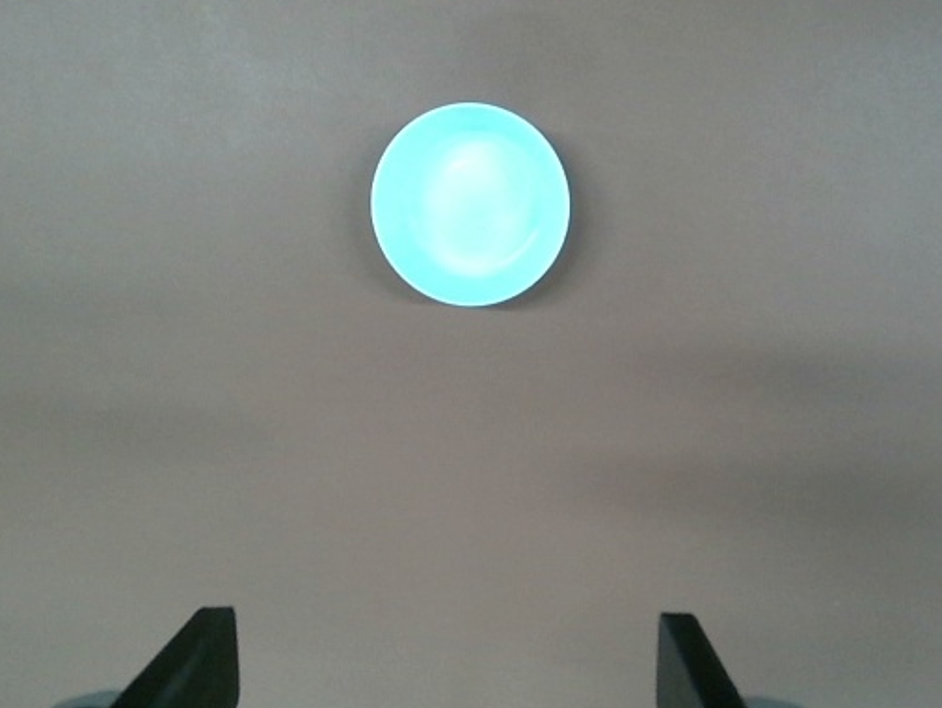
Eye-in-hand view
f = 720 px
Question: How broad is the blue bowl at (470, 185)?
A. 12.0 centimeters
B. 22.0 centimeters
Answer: A. 12.0 centimeters

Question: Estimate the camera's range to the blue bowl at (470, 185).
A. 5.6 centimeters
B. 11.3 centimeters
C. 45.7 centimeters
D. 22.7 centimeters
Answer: C. 45.7 centimeters

